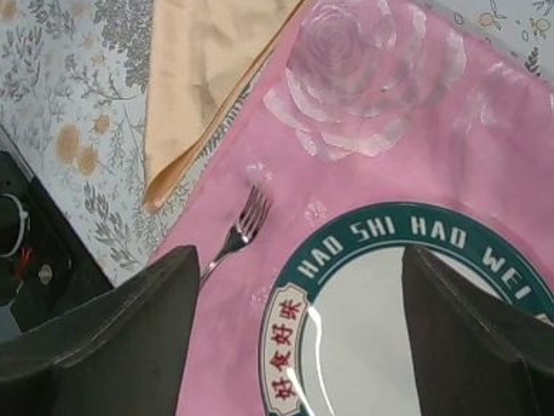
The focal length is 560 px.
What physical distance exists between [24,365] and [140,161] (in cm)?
44.8

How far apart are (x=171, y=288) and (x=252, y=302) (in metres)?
0.296

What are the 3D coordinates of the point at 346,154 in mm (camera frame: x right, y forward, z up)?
(47, 373, 36)

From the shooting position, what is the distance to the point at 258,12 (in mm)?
437

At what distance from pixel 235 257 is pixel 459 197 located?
179 millimetres

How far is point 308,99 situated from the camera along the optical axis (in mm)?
392

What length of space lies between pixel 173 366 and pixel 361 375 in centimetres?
25.1

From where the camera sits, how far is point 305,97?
0.394 meters

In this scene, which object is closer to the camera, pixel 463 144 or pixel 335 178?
pixel 463 144

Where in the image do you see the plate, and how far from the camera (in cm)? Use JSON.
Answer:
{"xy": [419, 230], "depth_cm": 32.8}

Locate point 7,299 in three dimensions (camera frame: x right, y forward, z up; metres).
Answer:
(-0.289, 0.618, -0.098)

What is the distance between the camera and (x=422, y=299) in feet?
0.408

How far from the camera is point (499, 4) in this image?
32.7cm

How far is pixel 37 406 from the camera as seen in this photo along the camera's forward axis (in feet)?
0.208

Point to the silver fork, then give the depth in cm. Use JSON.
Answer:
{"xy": [239, 227], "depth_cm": 42.7}

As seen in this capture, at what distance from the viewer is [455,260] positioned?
31.9 cm

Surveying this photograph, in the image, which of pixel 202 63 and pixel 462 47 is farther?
pixel 202 63

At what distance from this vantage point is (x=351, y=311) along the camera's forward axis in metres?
0.360

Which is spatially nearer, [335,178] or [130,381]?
[130,381]
